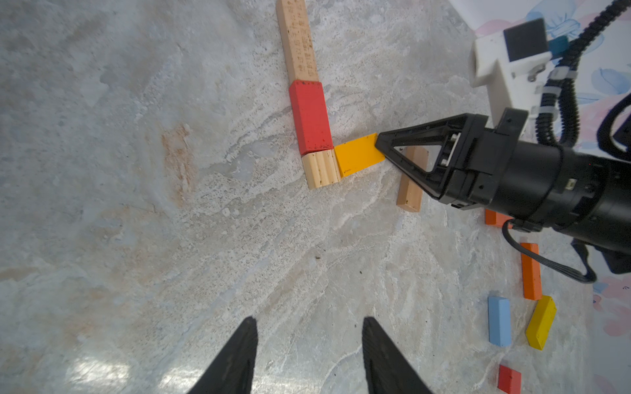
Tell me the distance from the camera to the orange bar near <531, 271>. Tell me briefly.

14.9 inches from the camera.

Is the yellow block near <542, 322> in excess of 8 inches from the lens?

yep

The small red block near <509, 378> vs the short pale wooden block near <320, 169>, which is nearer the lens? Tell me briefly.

It's the short pale wooden block.

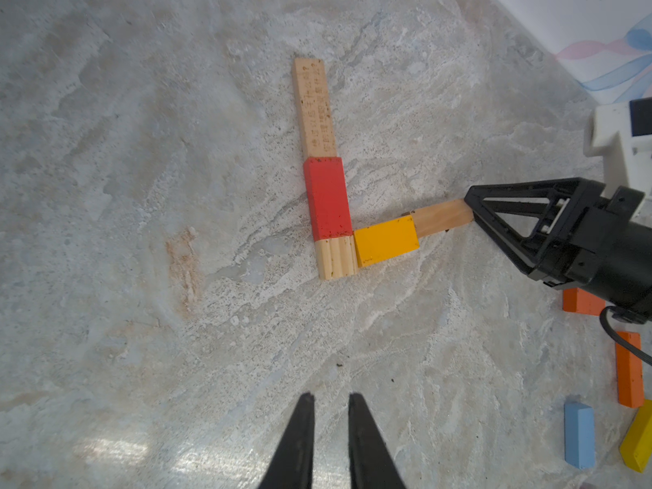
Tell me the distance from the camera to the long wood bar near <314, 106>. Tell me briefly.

8.5 inches from the camera.

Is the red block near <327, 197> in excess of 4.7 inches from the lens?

yep

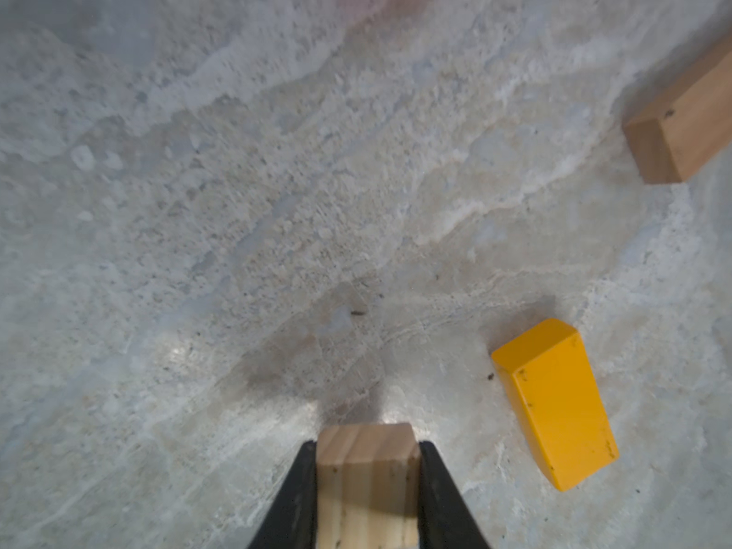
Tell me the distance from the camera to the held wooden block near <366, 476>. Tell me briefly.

3.1 inches from the camera.

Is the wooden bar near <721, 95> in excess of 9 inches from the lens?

nope

